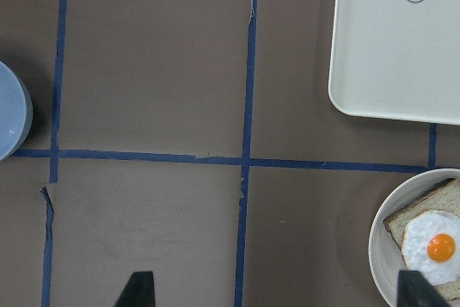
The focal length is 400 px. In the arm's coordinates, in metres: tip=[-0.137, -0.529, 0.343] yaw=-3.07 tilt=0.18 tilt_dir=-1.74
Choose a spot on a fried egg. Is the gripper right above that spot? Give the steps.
Fried egg: pixel (438, 246)
Going straight down, the gripper lands at: (242, 199)
Gap right in the image ≈ 0.233 m
Gap up in the image ≈ -0.059 m
Image right, in the arm's axes = (cos(yaw), sin(yaw)) = (cos(-3.07), sin(-3.07)) = (-0.997, -0.072)
Image up, in the arm's axes = (-sin(yaw), cos(yaw)) = (0.072, -0.997)
Move = gap right × image right + gap up × image up = 0.233 × (-0.997, -0.072) + (-0.059) × (0.072, -0.997) = (-0.237, 0.042) m
Target = tip + move = (-0.137, -0.529) + (-0.237, 0.042) = (-0.374, -0.487) m
Length of the move = √((-0.237)² + 0.042²) = 0.241 m
Lined up (within 0.02 m)? 0.241 ≥ 0.02, so no
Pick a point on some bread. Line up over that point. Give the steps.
Bread: pixel (446, 197)
Going straight down, the gripper lands at: (242, 199)
Gap right in the image ≈ 0.252 m
Gap up in the image ≈ -0.002 m
Image right, in the arm's axes = (cos(yaw), sin(yaw)) = (cos(-3.07), sin(-3.07)) = (-0.997, -0.072)
Image up, in the arm's axes = (-sin(yaw), cos(yaw)) = (0.072, -0.997)
Move = gap right × image right + gap up × image up = 0.252 × (-0.997, -0.072) + (-0.002) × (0.072, -0.997) = (-0.251, -0.016) m
Target = tip + move = (-0.137, -0.529) + (-0.251, -0.016) = (-0.388, -0.545) m
Length of the move = √((-0.251)² + (-0.016)²) = 0.252 m
Lined up before the move (within 0.02 m)? 0.252 ≥ 0.02, so no
